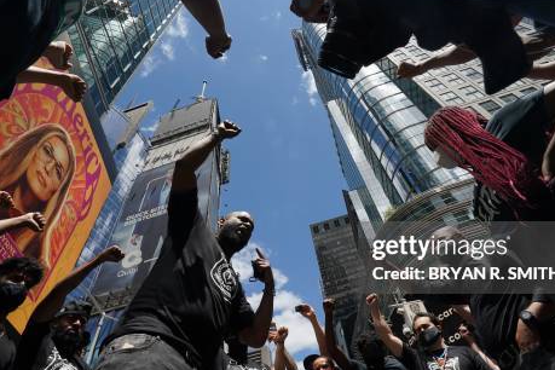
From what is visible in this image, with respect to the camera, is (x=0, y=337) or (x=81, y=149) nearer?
(x=0, y=337)

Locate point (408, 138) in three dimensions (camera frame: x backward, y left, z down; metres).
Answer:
(-39.52, -14.08, -5.03)

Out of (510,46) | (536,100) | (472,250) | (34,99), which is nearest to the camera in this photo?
(510,46)

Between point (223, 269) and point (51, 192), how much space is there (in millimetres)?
12287

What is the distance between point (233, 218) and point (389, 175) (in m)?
45.1

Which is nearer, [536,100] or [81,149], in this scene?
[536,100]

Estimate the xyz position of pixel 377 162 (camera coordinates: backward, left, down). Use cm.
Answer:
(-5180, -1413, -317)

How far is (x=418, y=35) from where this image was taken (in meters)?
1.22

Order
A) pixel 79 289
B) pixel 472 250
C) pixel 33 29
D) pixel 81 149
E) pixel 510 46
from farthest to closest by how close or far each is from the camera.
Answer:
pixel 79 289
pixel 81 149
pixel 472 250
pixel 510 46
pixel 33 29

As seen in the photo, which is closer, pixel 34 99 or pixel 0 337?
pixel 0 337

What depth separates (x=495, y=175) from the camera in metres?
1.84

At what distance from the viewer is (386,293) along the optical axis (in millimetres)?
30128

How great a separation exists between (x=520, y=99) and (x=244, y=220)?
6.44 feet

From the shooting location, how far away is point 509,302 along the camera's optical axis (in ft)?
8.05

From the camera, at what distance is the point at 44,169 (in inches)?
477

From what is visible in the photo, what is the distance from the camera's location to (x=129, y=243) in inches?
1317

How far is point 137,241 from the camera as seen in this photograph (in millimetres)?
33006

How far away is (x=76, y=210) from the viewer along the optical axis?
1379 cm

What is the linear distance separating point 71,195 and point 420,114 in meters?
37.4

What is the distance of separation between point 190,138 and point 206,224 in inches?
2204

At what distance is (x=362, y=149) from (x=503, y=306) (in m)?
62.0

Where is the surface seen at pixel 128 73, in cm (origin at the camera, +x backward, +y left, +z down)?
(-3690, 1452, -1099)

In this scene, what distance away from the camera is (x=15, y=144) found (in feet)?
35.5
